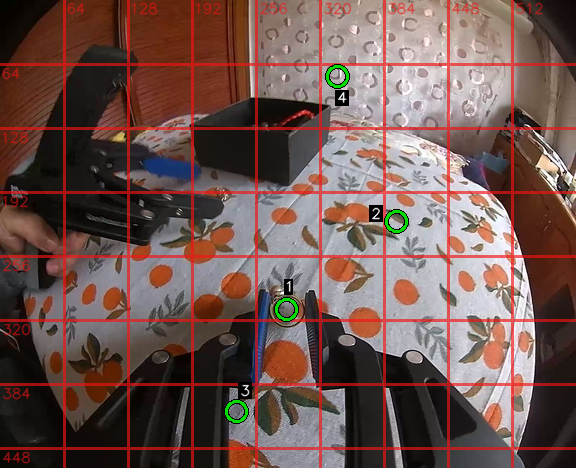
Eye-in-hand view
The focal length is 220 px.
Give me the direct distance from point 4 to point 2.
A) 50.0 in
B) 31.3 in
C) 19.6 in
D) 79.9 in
D
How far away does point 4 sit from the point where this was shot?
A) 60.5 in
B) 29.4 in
A
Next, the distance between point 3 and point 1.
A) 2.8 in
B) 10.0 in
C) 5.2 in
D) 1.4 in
A
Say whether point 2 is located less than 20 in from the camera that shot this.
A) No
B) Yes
B
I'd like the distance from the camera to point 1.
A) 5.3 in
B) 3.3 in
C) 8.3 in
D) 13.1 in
A
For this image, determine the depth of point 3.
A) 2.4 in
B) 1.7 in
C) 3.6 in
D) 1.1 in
C
